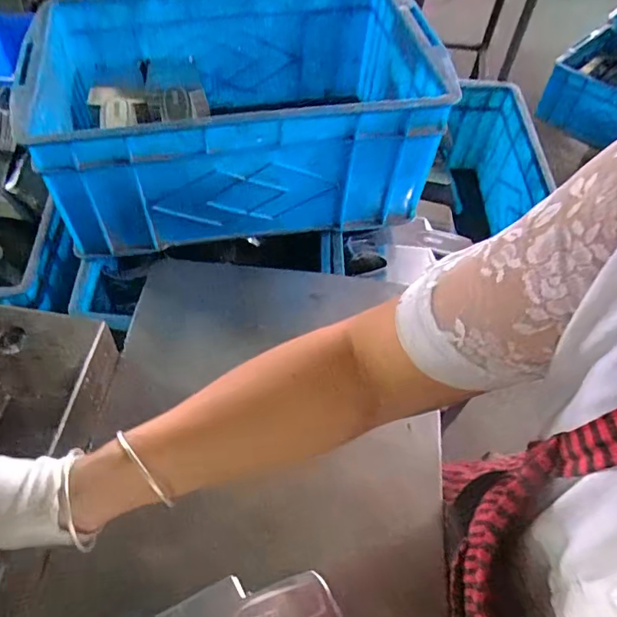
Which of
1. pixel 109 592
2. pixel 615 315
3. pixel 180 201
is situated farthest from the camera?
pixel 180 201

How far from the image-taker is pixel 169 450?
286 mm

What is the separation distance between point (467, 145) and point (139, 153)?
634mm

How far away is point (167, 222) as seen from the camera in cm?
57.3

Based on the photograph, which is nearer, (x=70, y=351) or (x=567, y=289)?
(x=567, y=289)

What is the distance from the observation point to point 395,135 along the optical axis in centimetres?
54.6

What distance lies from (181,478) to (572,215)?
0.840ft

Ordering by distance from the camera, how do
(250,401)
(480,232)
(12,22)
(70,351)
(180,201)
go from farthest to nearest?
(12,22)
(480,232)
(180,201)
(70,351)
(250,401)

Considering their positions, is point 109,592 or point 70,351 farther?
point 70,351

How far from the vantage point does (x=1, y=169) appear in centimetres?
76.4

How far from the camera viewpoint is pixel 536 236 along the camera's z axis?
0.814 ft

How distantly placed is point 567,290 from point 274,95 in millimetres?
649

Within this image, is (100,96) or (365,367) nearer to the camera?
(365,367)

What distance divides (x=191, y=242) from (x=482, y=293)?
1.398 ft

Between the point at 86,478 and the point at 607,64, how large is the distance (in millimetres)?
1787

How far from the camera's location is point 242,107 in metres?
0.784

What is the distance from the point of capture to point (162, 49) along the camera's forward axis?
2.263ft

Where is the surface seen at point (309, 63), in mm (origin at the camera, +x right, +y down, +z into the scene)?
(-3, -352, 741)

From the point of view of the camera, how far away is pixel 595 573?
0.226 meters

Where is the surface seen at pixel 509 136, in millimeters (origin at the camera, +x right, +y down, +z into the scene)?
(319, -275, 854)

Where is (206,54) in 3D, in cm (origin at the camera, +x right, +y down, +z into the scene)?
(-14.8, -35.7, 71.1)

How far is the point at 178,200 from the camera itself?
551 mm

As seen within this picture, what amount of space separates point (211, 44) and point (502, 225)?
20.99 inches
